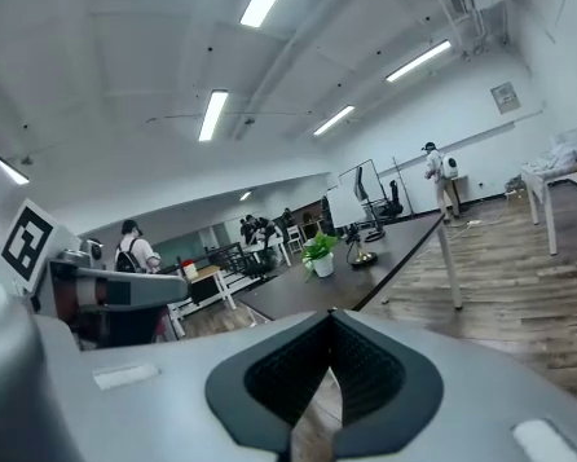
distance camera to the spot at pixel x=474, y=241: 170.3 centimeters
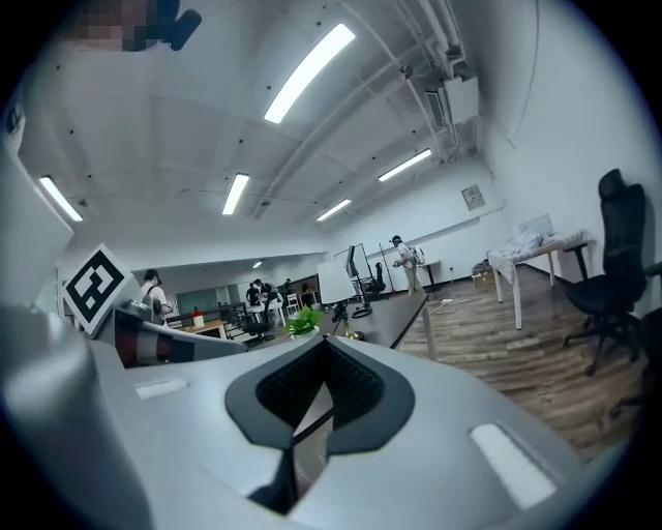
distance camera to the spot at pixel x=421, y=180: 350.6 centimeters
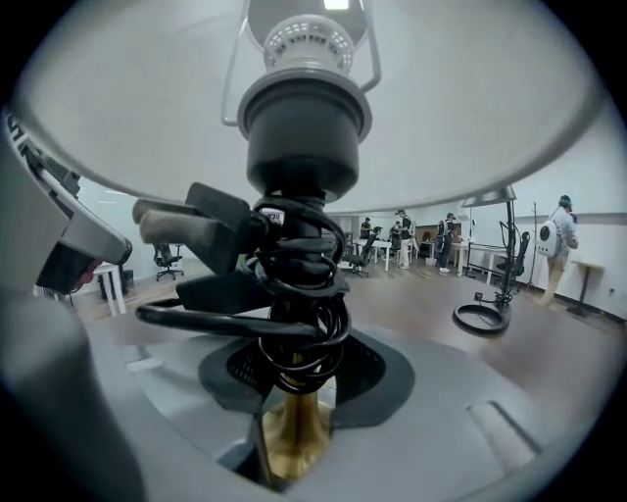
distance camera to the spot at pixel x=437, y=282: 49.7 centimeters
